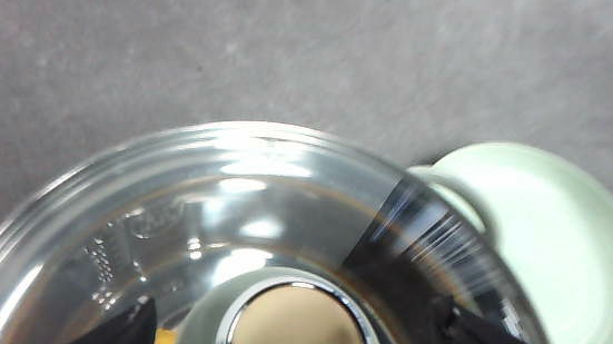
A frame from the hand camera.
**Question:** How much left-right adjustment before the fingers are lined up with the lid at (207, 199)?
A: right by 4.2 cm
B: left by 4.2 cm
**Answer:** B

**Question:** Tell me the along-axis distance from the gripper's tips to the lid at (207, 199).
A: 8.0 cm
B: 17.0 cm
C: 11.7 cm
D: 5.5 cm
**Answer:** C

